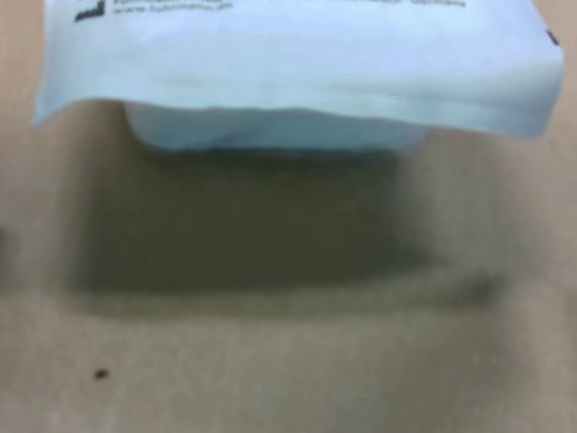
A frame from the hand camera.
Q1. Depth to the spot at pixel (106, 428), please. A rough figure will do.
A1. 107mm

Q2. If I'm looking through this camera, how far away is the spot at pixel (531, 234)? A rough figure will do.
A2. 138mm

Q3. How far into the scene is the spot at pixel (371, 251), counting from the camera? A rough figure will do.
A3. 132mm

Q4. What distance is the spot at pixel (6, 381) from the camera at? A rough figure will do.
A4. 109mm

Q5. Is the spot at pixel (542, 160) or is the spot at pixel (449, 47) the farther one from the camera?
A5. the spot at pixel (542, 160)

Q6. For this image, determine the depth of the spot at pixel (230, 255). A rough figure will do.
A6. 127mm

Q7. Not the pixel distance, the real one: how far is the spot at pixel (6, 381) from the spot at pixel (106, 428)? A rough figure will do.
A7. 14mm

